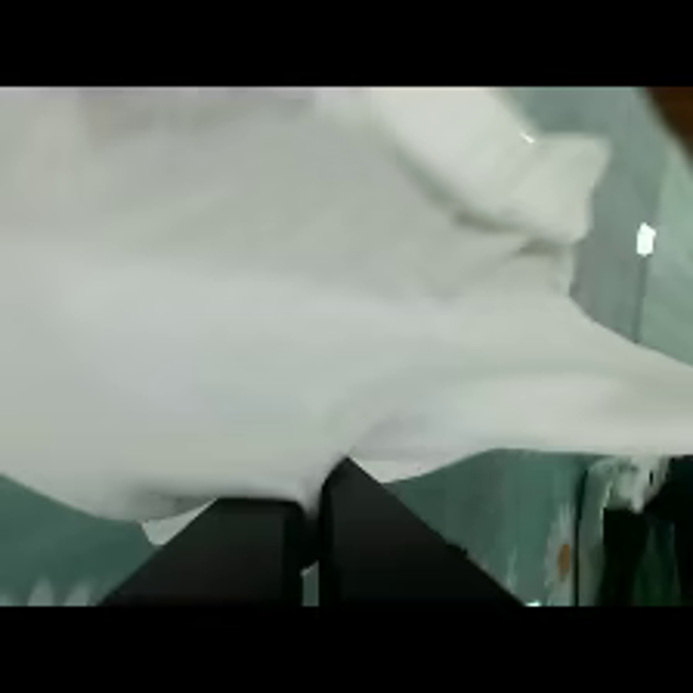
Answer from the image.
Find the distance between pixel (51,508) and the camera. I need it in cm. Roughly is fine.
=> 32 centimeters.
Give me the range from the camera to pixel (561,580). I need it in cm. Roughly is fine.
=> 77 centimeters.
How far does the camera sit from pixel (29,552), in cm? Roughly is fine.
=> 32 centimeters.
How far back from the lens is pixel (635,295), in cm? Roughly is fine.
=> 85 centimeters.
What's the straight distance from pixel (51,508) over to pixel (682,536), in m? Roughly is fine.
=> 0.93 meters.
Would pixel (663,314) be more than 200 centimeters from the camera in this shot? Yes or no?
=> No.
